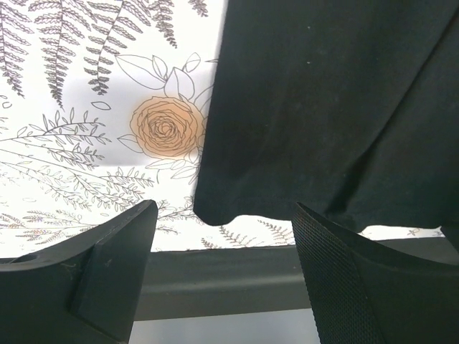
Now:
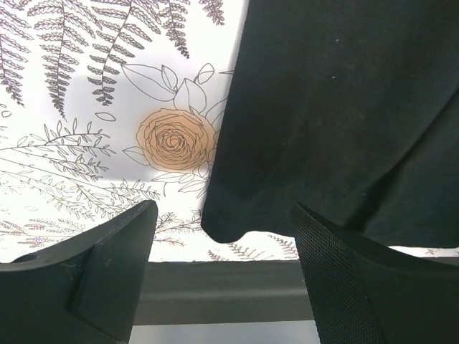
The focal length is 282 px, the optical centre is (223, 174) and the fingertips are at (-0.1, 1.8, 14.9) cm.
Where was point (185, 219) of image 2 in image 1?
[178, 206]
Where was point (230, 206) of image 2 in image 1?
[220, 191]
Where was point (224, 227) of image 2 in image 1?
[216, 213]
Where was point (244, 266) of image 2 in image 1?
[237, 253]
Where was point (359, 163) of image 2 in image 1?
[338, 144]
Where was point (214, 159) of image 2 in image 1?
[203, 145]
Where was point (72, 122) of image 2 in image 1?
[70, 112]
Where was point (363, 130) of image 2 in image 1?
[339, 111]
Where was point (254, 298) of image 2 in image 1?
[248, 287]
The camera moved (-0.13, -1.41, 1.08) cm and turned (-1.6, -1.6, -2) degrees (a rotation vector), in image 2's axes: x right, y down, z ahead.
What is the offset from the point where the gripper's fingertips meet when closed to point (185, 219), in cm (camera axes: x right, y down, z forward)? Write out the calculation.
In image 1: (178, 206)
Lens distortion: small
Corrected for the turn = (178, 206) rotated by (1.6, 1.6, 2) degrees = (185, 196)
Disparity in y = 196 - 219 = -23 px
Pixels from centre = 196 - 174 = 22 px
Depth = (focal length × move down - pixels from centre × move ahead) / disparity = (282 × (-1.41) - 22 × 1.08) / (-23) = (-397.62 - 23.76) / (-23) = -421.38 / (-23) = 18.3 cm
Right of the camera = (x - centre x) × depth / focal length = (185 - 223) × 18.3 / 282 = -2.5 cm
Down from the camera = (y - centre y) × depth / focal length = (219 - 174) × 18.3 / 282 = 2.9 cm
From the fingertips = (right, down, depth) - fingertips = (-2.5, 2.9, 18.3) - (-0.1, 1.8, 14.9) = (-2.4, 1.1, 3.4) cm
Between the fingers? no
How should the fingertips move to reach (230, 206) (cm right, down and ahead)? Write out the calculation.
In image 1: (220, 191)
Lens distortion: small
Corrected for the turn = (220, 191) rotated by (1.6, 1.6, 2) degrees = (227, 183)
Disparity in y = 183 - 206 = -23 px
Pixels from centre = 183 - 174 = 9 px
Depth = (focal length × move down - pixels from centre × move ahead) / disparity = (282 × (-1.41) - 9 × 1.08) / (-23) = (-397.62 - 9.72) / (-23) = -407.34 / (-23) = 17.7 cm
Right of the camera = (x - centre x) × depth / focal length = (230 - 223) × 17.7 / 282 = 0.4 cm
Down from the camera = (y - centre y) × depth / focal length = (206 - 174) × 17.7 / 282 = 2.0 cm
From the fingertips = (right, down, depth) - fingertips = (0.4, 2.0, 17.7) - (-0.1, 1.8, 14.9) = (0.5, 0.2, 2.8) cm
Between the fingers? no
